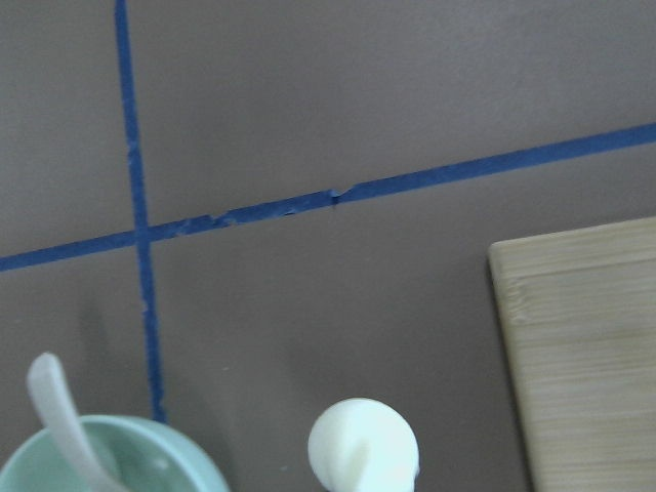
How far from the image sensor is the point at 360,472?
173mm

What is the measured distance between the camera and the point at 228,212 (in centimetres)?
29.2

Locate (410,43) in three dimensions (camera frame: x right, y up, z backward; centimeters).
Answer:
(4.8, 11.9, -27.9)

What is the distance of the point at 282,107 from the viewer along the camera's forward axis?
11.53 inches

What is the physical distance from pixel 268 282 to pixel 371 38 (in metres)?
0.159

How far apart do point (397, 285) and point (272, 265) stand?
7.5 centimetres

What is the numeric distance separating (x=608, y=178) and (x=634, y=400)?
0.110 meters

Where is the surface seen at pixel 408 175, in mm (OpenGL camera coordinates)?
(45, 39, -269)

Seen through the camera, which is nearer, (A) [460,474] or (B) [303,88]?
(A) [460,474]

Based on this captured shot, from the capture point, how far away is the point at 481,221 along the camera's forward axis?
0.843 ft

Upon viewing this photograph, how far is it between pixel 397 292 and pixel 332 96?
0.405 ft

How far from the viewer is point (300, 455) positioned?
0.864ft

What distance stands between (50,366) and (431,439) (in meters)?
0.194

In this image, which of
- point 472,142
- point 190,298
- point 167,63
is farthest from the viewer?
point 167,63

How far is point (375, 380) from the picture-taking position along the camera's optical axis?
0.259 m

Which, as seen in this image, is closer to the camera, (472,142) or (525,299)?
(525,299)

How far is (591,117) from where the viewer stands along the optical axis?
0.251 meters

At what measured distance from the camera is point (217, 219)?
29.3 cm

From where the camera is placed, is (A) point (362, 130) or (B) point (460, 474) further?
(A) point (362, 130)

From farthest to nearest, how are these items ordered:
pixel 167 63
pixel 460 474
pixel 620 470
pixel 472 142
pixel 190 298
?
1. pixel 167 63
2. pixel 190 298
3. pixel 472 142
4. pixel 460 474
5. pixel 620 470

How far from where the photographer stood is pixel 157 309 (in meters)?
0.295

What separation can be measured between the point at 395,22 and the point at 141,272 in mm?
219

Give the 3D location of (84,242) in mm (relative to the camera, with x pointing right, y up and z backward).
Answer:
(-162, 1, -313)
